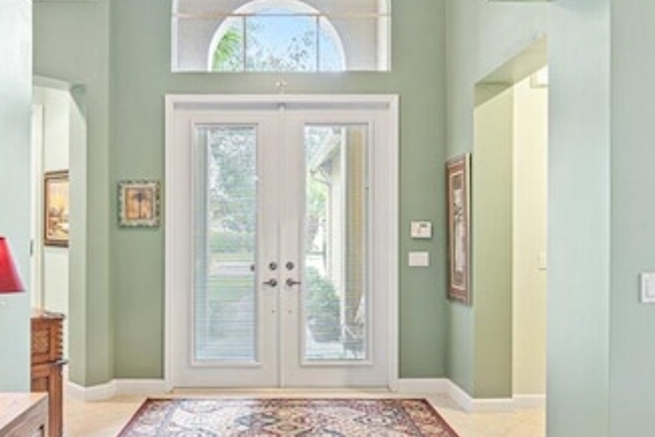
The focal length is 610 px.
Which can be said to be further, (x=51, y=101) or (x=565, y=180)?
(x=51, y=101)

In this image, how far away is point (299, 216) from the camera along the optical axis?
5.33 metres

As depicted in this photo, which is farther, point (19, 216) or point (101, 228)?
point (101, 228)

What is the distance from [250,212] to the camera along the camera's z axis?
5.30 meters

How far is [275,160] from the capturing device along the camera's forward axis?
17.4ft

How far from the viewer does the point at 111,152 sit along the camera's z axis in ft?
16.8

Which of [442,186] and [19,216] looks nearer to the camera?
[19,216]

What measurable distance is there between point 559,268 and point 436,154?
254 cm

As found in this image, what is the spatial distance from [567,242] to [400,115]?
2693mm

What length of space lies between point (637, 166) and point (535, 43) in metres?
1.41

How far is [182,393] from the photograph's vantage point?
5060mm

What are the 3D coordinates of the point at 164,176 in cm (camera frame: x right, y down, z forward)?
(-140, -35, 517)

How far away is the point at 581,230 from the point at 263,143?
122 inches

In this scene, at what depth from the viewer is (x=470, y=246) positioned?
483 centimetres

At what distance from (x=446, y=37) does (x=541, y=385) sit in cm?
299

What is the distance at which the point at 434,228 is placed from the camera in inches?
212

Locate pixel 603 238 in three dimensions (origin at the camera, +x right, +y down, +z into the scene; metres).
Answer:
(1.13, 0.09, 2.62)

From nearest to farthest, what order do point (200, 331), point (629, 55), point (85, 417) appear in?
point (629, 55), point (85, 417), point (200, 331)

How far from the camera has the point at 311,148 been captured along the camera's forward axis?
5.38m

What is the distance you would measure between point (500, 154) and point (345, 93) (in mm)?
1407

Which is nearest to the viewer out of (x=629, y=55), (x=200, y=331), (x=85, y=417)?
(x=629, y=55)

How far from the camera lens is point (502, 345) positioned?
479 centimetres

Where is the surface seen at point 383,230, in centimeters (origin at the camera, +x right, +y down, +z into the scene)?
(47, 11, 535)
